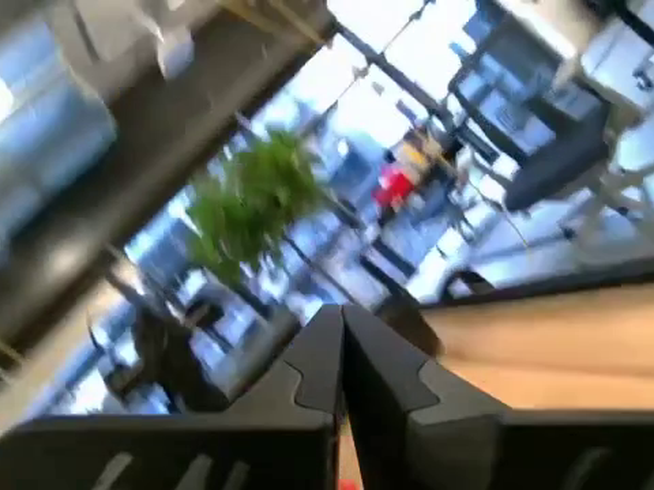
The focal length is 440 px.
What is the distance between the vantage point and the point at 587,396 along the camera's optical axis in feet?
1.216

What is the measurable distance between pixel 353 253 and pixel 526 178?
1.468 m

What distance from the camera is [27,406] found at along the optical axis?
3.306 metres

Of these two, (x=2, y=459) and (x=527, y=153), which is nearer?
(x=2, y=459)

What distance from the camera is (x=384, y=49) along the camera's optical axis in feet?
13.176

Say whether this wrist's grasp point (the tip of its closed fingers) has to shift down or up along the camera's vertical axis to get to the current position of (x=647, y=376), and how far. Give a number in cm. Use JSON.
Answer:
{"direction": "down", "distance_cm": 7.8}

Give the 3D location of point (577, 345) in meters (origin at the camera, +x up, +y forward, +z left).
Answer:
(-0.094, 0.425, -0.233)

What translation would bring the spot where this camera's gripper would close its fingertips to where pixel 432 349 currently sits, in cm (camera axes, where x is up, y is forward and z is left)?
(-13.3, 54.6, -14.9)

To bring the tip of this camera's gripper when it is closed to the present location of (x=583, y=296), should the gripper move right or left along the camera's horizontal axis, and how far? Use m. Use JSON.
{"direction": "right", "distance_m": 0.260}

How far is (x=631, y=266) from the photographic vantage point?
0.428 metres

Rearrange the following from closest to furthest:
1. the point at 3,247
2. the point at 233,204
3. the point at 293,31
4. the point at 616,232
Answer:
the point at 233,204
the point at 616,232
the point at 3,247
the point at 293,31

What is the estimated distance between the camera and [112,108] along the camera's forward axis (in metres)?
3.563

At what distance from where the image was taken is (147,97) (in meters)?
3.621

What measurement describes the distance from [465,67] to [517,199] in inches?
36.05

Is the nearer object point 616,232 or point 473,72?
point 616,232

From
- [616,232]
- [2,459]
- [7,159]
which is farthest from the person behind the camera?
[7,159]

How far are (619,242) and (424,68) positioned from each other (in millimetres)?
2569

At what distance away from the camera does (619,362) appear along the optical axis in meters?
0.369

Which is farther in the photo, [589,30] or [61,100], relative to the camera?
[589,30]

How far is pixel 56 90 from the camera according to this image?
305.2 cm

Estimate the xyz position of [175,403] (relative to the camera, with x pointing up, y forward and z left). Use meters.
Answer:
(-0.243, 0.660, 0.233)

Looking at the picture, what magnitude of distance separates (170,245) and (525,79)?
107.40 inches

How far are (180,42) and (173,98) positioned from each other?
0.594 m

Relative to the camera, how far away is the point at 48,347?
11.028ft

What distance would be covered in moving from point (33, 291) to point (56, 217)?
624mm

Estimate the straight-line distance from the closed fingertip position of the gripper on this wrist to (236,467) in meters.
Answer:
0.075

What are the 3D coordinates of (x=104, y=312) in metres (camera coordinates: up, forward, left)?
(-0.544, 3.452, 1.802)
